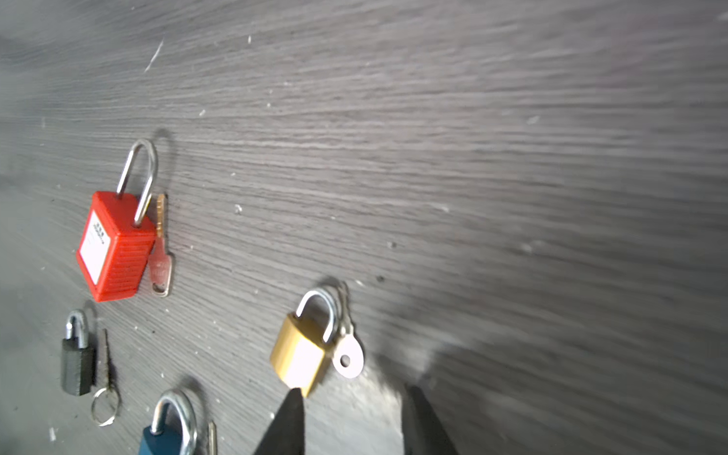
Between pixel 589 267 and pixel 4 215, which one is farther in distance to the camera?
pixel 4 215

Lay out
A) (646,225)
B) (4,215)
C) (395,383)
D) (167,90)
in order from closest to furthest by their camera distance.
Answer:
1. (646,225)
2. (395,383)
3. (167,90)
4. (4,215)

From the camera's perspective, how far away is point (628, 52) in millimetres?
77

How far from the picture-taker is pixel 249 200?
0.144 m

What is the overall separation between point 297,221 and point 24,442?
0.387 metres

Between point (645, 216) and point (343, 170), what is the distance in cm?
8.5

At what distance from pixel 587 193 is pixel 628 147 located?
12mm

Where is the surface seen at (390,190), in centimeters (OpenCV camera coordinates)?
(0.8, -1.2, 10.9)

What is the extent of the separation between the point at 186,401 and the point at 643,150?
0.635ft

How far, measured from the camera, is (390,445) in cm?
10.9

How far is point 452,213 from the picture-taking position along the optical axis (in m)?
0.099

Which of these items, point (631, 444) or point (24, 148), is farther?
point (24, 148)

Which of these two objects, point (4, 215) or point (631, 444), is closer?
point (631, 444)

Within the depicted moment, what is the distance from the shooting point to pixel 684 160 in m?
0.073

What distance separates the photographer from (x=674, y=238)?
2.92 inches

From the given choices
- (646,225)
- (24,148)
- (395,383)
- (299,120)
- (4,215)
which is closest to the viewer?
(646,225)

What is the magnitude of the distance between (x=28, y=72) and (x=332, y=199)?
38.4 centimetres

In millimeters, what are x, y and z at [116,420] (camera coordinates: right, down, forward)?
(-157, 114, 207)

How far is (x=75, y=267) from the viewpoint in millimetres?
242

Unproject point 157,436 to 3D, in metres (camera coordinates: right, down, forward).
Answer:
(-0.104, 0.098, 0.166)

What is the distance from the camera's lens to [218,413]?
6.09 inches

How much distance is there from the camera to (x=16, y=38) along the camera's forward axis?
0.325 metres

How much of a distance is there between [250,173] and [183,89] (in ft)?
0.229
